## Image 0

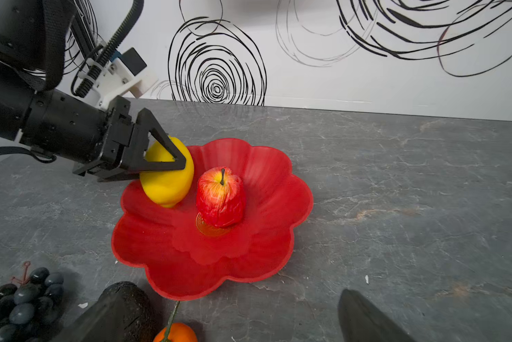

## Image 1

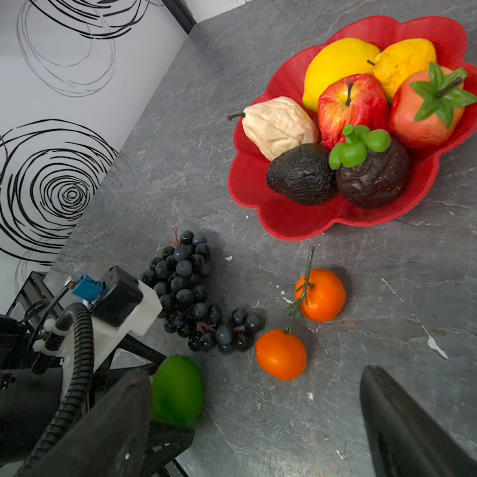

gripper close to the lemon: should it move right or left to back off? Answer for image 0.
Right
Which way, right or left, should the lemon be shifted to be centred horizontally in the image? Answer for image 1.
Left
